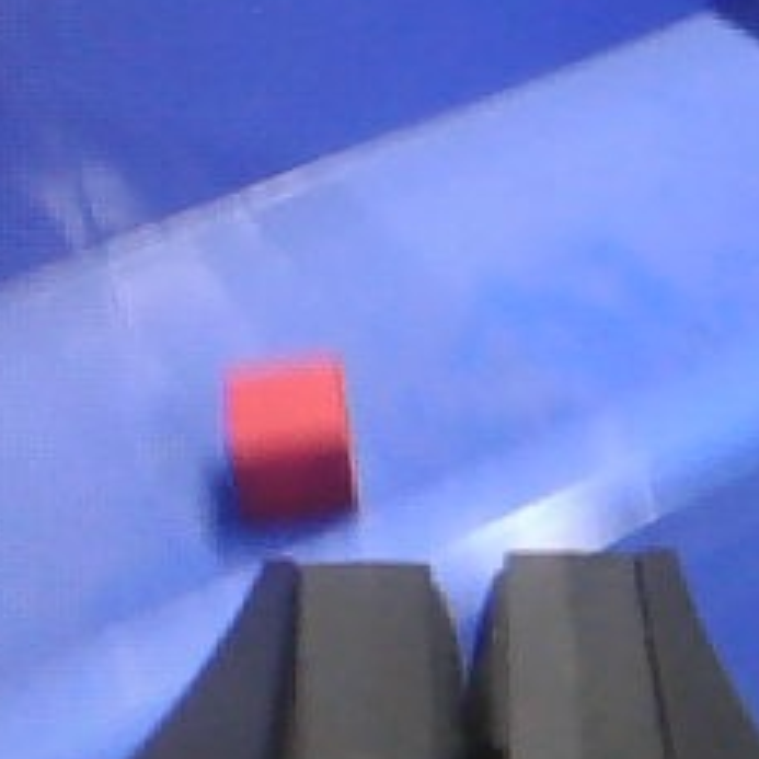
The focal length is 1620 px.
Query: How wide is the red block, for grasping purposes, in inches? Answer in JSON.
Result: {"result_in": 1.3}
